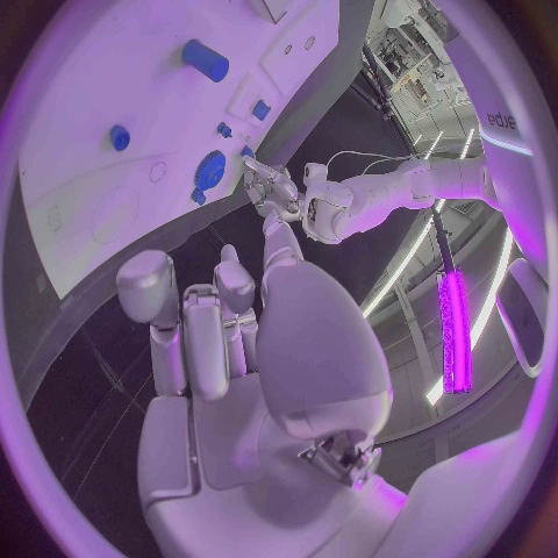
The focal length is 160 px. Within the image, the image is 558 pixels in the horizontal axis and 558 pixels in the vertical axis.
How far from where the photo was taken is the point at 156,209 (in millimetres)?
174

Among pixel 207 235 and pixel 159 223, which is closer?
pixel 159 223

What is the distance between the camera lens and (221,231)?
903 millimetres

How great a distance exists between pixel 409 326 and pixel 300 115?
2.71 meters

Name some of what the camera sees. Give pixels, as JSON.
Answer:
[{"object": "board", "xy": [105, 140]}]

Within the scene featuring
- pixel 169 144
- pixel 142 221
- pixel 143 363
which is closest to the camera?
pixel 169 144

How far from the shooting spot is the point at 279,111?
9.96 inches

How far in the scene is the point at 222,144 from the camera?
0.677 feet

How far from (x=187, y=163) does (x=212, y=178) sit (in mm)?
54

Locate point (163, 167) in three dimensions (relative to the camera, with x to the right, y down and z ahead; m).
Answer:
(-0.128, -0.103, 0.138)

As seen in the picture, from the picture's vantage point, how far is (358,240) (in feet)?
3.56

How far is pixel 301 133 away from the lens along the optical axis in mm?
486

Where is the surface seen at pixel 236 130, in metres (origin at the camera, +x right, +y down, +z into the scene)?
(-0.060, -0.193, 0.207)

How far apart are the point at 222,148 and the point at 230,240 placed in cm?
73.7

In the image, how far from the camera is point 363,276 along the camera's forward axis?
1159mm

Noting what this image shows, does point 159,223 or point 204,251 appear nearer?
point 159,223

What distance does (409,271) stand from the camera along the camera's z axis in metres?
2.58

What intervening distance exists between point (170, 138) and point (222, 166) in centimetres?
12.0
